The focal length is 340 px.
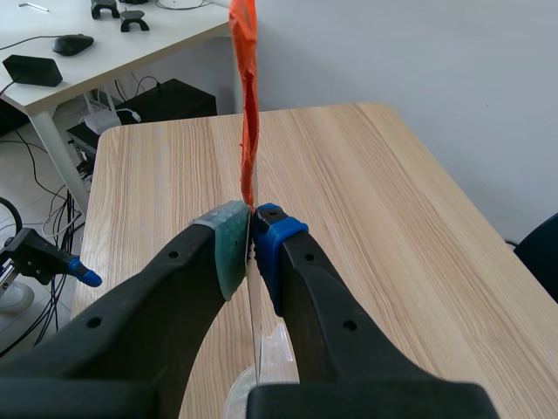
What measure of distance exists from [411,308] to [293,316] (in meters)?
0.386

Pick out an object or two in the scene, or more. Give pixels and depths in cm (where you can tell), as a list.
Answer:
- desk (88,52): 85.7 cm
- tag (246,105)
- plate (277,359): 37.8 cm

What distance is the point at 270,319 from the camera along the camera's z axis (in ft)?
1.339

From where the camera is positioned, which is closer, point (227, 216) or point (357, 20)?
point (227, 216)

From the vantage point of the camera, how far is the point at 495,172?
2.696 ft

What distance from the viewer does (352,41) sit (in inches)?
34.49

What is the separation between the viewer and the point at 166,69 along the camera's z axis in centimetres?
134.9

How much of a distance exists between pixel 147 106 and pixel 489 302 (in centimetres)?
113.9

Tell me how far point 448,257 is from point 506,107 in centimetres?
45.1

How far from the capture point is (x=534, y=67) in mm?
661

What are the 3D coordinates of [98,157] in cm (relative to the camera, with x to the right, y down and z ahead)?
(-32.5, -8.8, 59.3)

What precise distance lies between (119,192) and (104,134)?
166 millimetres

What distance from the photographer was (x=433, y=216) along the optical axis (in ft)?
1.756

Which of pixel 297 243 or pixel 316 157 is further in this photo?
pixel 316 157

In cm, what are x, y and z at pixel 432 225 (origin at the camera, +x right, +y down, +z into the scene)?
(22.6, 2.8, 52.2)

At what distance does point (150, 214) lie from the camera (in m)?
0.512

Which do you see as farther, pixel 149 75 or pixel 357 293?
pixel 149 75

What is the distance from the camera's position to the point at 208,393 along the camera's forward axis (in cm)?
35.5
